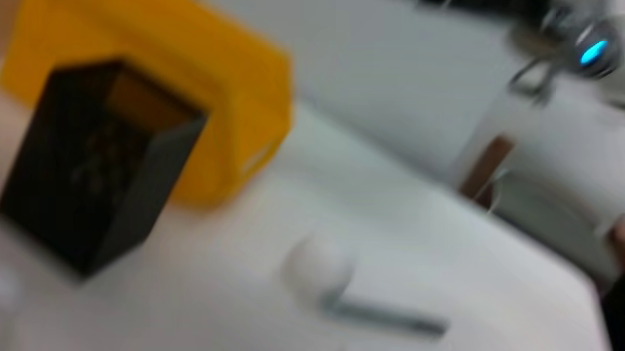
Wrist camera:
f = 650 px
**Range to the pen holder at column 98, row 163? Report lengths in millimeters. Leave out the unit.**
359

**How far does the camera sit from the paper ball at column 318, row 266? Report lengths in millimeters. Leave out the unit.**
462

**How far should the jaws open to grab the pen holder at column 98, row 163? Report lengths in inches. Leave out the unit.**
3.8

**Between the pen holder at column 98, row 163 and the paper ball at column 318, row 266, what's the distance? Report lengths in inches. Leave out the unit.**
7.2

